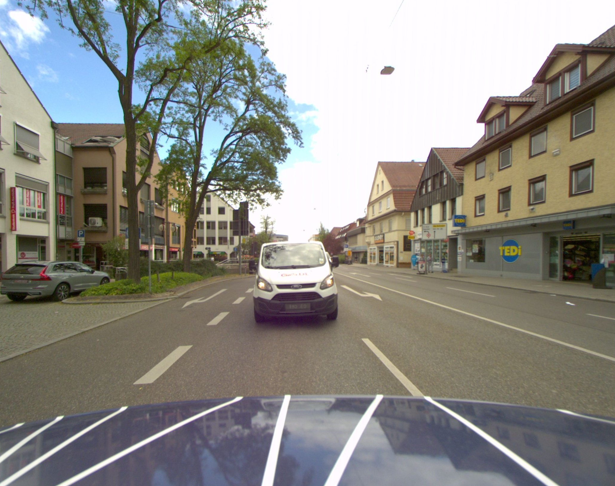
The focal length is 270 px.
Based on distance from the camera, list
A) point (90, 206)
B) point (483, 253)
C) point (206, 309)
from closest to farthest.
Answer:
point (206, 309) < point (483, 253) < point (90, 206)

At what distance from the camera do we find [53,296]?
33.0 ft

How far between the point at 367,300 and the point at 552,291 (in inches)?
344

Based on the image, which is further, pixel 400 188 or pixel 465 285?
pixel 400 188

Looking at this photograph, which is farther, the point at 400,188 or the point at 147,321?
the point at 400,188

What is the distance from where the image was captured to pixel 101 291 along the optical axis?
10.5m

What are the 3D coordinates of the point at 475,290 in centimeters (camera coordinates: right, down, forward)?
(771, 224, 1307)

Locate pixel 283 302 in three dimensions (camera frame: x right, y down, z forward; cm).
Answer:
(-53, 125, 558)

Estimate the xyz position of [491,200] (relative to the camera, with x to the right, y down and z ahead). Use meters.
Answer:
(12.39, -2.79, 19.72)

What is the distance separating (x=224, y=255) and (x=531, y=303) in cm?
6536

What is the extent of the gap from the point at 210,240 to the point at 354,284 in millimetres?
49140

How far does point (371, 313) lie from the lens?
303 inches

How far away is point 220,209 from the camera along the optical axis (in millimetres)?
58606

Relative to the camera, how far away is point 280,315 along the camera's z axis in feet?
17.9

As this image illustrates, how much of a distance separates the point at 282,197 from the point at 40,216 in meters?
17.7

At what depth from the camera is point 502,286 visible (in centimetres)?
1433

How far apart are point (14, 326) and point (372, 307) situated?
10.2 metres

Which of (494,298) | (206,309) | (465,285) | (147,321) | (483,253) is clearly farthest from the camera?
(483,253)

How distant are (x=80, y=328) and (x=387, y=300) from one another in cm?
913

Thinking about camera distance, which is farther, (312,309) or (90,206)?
(90,206)

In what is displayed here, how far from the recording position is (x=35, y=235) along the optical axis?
17.9 metres

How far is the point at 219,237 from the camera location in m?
58.3

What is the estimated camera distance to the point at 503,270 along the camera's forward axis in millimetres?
18274
